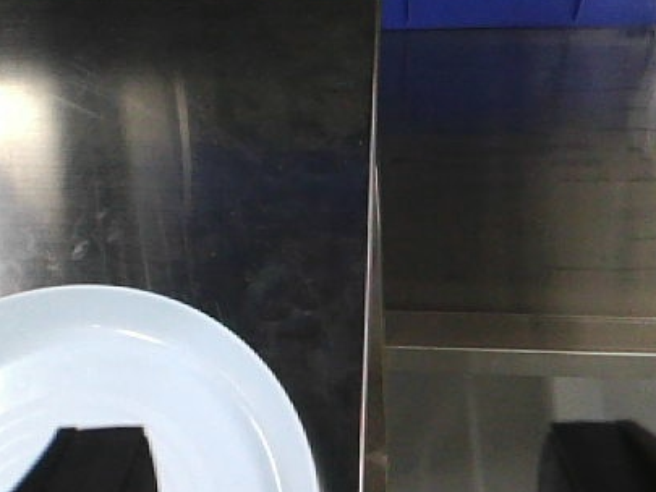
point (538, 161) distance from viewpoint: 0.859m
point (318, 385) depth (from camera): 0.290m
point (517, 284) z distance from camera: 0.772m
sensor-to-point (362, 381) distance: 0.291m
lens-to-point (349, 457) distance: 0.276m
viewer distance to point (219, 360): 0.282m
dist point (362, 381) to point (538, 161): 0.622m
